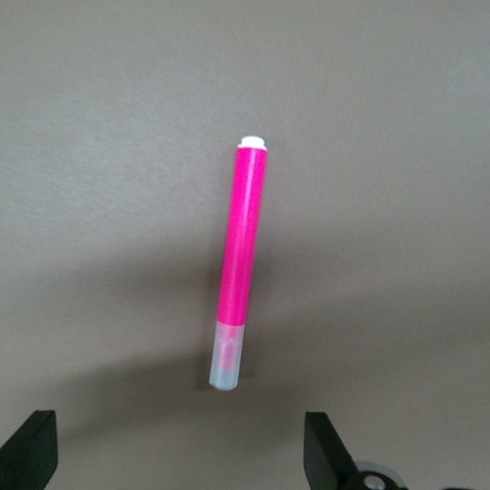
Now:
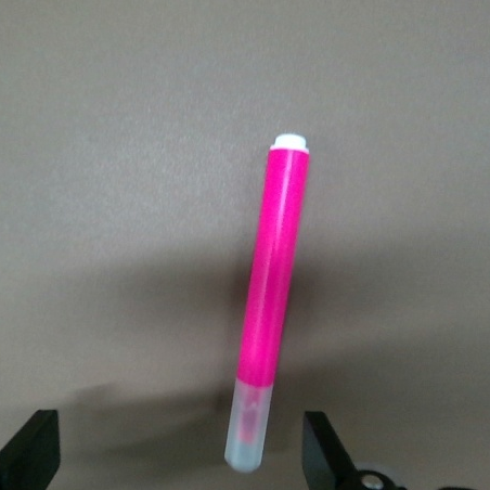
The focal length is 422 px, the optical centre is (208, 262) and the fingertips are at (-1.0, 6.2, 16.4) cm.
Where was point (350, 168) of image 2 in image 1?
[297, 161]
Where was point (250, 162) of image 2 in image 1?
[222, 156]
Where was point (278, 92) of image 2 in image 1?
[241, 103]
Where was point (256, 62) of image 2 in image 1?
[224, 79]
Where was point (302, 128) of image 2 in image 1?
[261, 131]
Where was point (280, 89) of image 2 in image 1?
[243, 101]
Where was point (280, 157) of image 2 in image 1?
[245, 154]
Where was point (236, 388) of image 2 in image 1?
[217, 329]
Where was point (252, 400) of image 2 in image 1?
[230, 336]
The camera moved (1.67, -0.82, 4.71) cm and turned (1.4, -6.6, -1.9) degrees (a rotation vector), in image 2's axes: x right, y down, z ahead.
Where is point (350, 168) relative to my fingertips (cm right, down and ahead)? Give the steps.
Match in image 1: (297, 161)
Lens distortion: small
With the camera's turn undone = (297, 161) rotated by (-1.4, 6.6, 1.9) degrees = (352, 173)
Parallax in y = 173 - 168 = 5 px, too small to triangulate
Estimated depth ≈ 16.2 cm
Right of the camera = (x - centre x) × depth / focal length = (350 - 208) × 16.2 / 422 = 5.5 cm
Down from the camera = (y - centre y) × depth / focal length = (168 - 262) × 16.2 / 422 = -3.6 cm
Offset = (right, down, depth) - fingertips = (5.5, -3.6, 16.2) - (-1.0, 6.2, 16.4) = (6.5, -9.8, -0.2) cm
Between the fingers? no
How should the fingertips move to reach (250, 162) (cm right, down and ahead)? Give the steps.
Match in image 1: (222, 156)
Lens distortion: small
With the camera's turn undone = (222, 156) rotated by (-1.4, 6.6, 1.9) degrees = (274, 167)
Parallax in x = 274 - 250 = 24 px
Pixels from centre = 274 - 208 = 66 px
Depth = (focal length × move right - pixels from centre × move ahead) / parallax = (422 × 1.67 - 66 × 4.71) / 24 = (704.74 - 310.86) / 24 = 393.88 / 24 = 16.4 cm
Right of the camera = (x - centre x) × depth / focal length = (250 - 208) × 16.4 / 422 = 1.6 cm
Down from the camera = (y - centre y) × depth / focal length = (162 - 262) × 16.4 / 422 = -3.9 cm
Offset = (right, down, depth) - fingertips = (1.6, -3.9, 16.4) - (-1.0, 6.2, 16.4) = (2.6, -10.1, 0.0) cm
Between the fingers? no
